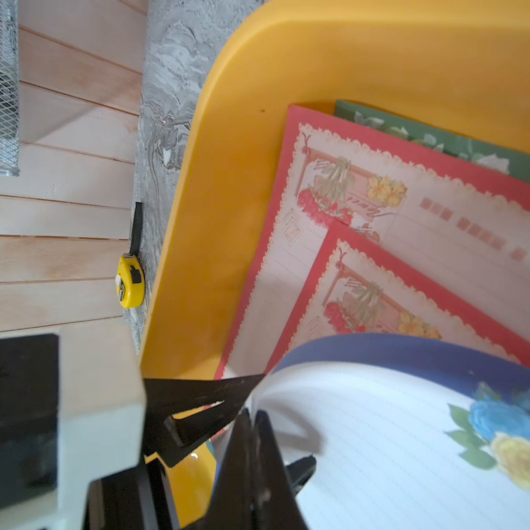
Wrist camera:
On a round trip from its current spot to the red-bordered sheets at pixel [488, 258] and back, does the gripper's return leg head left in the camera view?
yes
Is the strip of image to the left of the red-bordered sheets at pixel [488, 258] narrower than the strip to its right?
no
